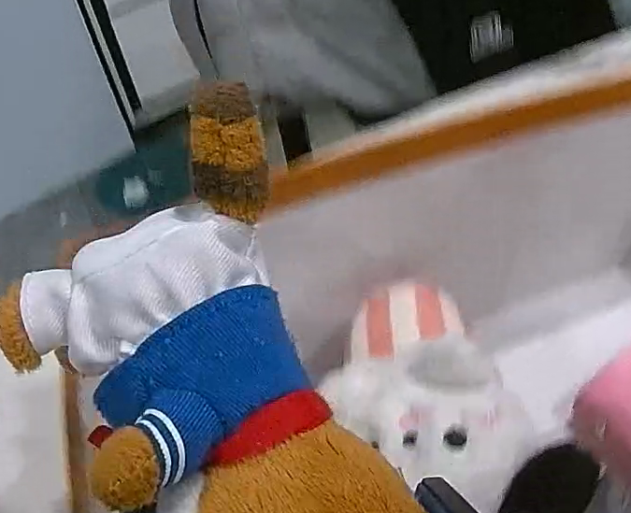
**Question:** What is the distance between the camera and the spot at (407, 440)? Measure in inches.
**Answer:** About 7.8 in.

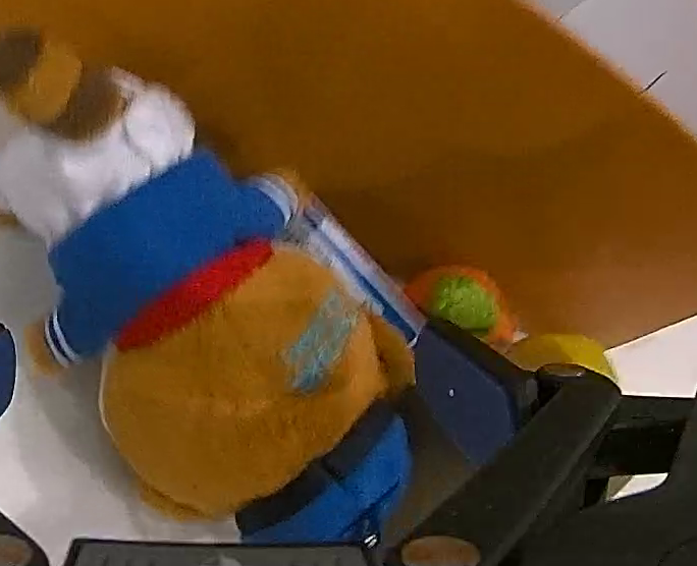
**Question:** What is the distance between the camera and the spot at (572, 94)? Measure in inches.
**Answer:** About 6.9 in.

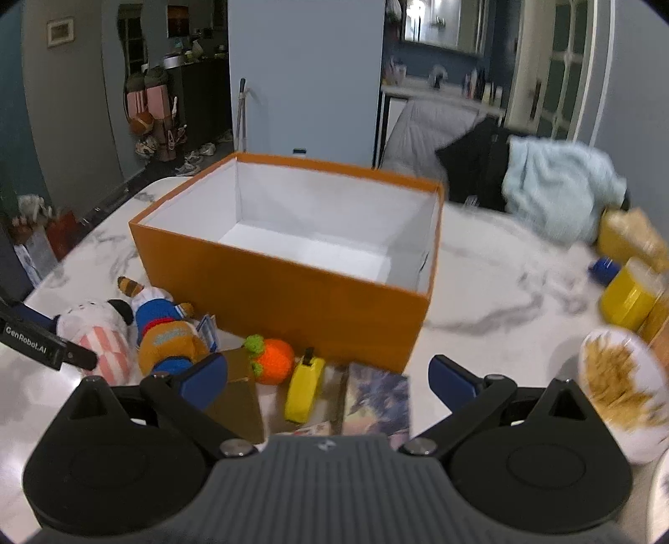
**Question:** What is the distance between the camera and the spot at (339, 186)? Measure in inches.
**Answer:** About 14.2 in.

